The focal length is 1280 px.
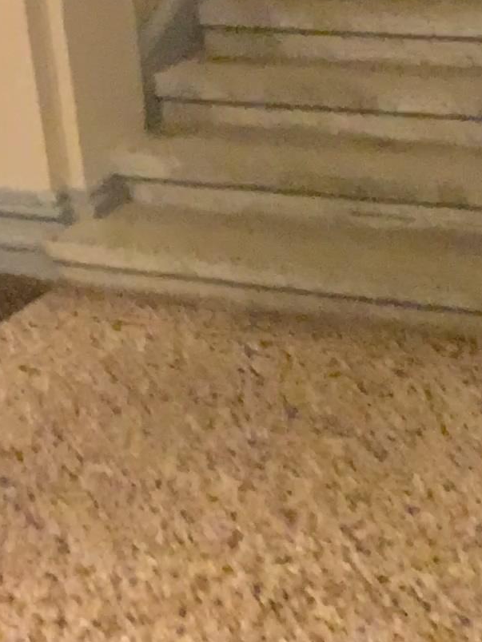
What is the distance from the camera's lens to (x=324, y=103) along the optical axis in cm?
391

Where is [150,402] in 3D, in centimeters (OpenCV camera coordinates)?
(-21, 19, 303)

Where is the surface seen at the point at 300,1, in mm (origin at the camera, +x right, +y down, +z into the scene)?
(199, -1069, 4253)

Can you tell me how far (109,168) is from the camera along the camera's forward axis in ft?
12.5

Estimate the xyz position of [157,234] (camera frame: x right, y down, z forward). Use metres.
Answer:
(-0.24, -0.24, 3.64)

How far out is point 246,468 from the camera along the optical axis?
2.71m

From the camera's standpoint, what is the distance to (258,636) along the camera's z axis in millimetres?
2192

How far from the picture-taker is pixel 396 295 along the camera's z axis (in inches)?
128

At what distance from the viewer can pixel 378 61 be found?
156 inches

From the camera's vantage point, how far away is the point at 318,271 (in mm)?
3363

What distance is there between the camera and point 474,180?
3.51 metres

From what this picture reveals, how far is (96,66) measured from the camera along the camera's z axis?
373 centimetres
